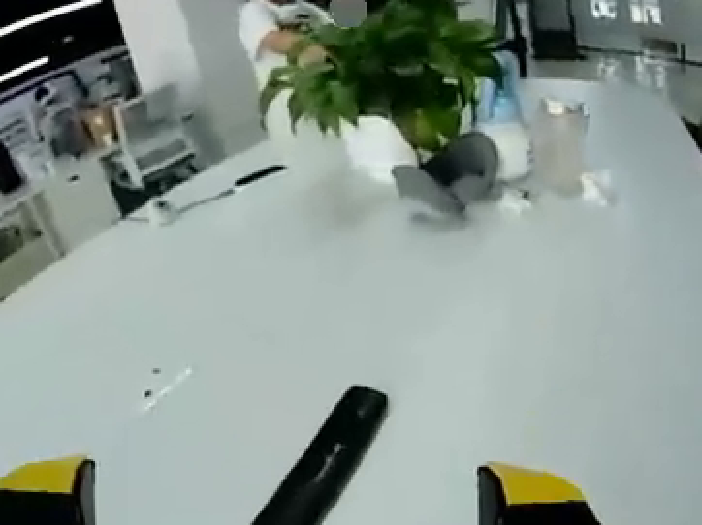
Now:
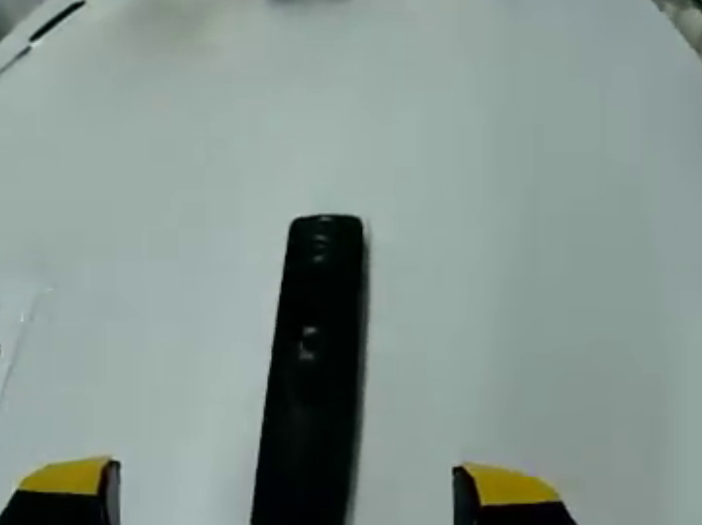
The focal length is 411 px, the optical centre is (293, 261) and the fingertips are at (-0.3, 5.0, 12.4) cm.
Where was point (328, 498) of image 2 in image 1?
out of view
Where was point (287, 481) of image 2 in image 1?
[283, 515]
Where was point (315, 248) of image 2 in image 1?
[360, 406]
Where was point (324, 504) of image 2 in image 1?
out of view
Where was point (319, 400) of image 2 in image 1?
[322, 482]
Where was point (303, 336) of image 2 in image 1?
[334, 449]
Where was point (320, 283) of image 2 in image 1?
[352, 425]
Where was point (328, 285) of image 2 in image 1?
[358, 427]
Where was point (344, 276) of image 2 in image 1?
[367, 425]
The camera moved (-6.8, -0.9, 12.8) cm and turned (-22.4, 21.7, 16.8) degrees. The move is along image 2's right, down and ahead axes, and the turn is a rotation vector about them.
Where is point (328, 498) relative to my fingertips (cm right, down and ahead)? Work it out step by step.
Same point in image 1: out of view, so can't triangulate
Depth by eye: about 14.3 cm
Right of the camera: about 1.4 cm
Down from the camera: about 9.4 cm
From the fingertips = (right, down, depth) - fingertips = (1.4, 9.4, 14.3) - (-0.3, 5.0, 12.4) = (1.7, 4.4, 1.9) cm
Is that point where the fingertips would close? no
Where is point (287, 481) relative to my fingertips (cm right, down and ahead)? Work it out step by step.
Same point in image 1: (283, 515)
Lens distortion: too large to triangulate
Depth by eye: about 14.9 cm
Right of the camera: about -0.2 cm
Down from the camera: about 8.9 cm
From the fingertips = (right, down, depth) - fingertips = (-0.2, 8.9, 14.9) - (-0.3, 5.0, 12.4) = (0.1, 3.9, 2.5) cm
Is that point where the fingertips would close? no
